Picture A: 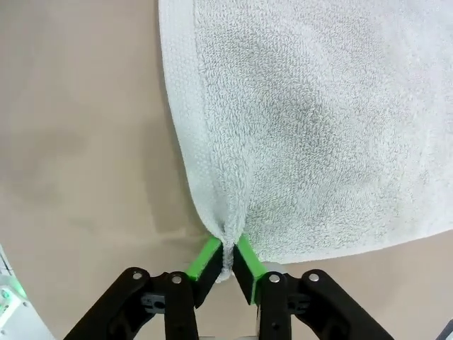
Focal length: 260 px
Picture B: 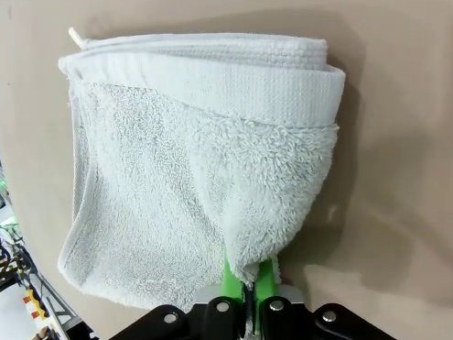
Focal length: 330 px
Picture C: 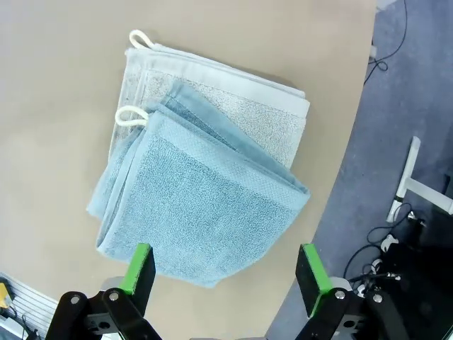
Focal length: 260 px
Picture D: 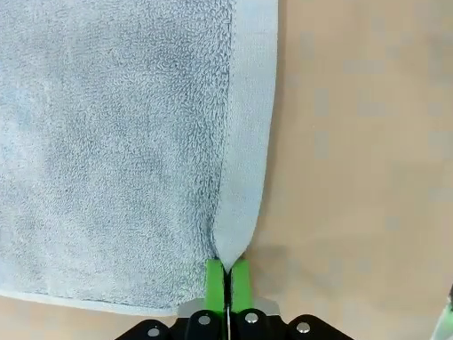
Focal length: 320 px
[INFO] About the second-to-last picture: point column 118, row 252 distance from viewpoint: 24.7cm
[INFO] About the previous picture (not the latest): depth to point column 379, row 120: 112.7cm
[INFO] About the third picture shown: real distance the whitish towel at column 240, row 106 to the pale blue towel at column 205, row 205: 10.7cm
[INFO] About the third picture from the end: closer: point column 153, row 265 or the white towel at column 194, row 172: the white towel at column 194, row 172
